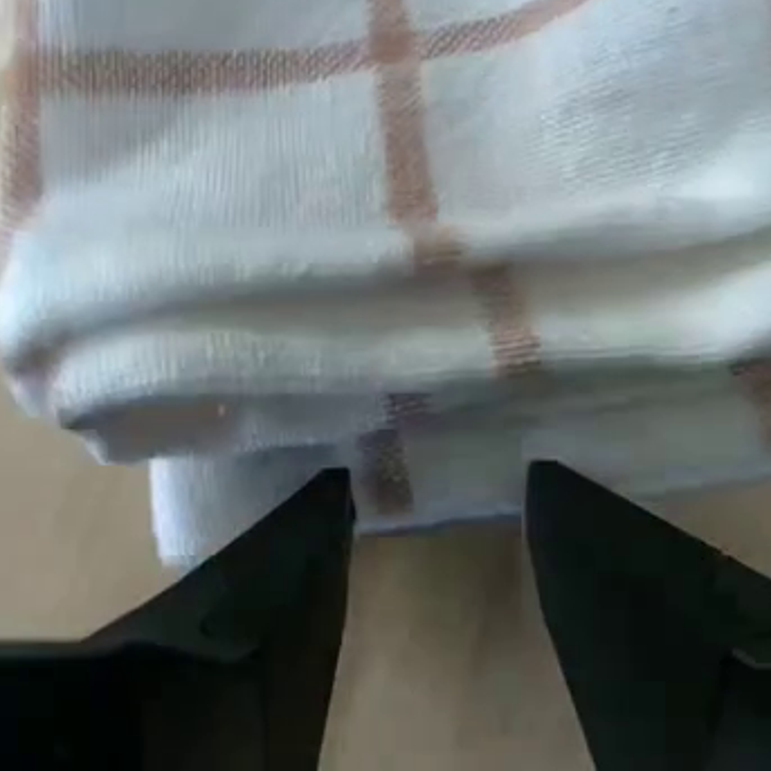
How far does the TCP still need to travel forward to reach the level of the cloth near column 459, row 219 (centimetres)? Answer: 0.5 centimetres
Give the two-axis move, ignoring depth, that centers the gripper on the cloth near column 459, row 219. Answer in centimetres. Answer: Right 0.0 centimetres, up 4.1 centimetres
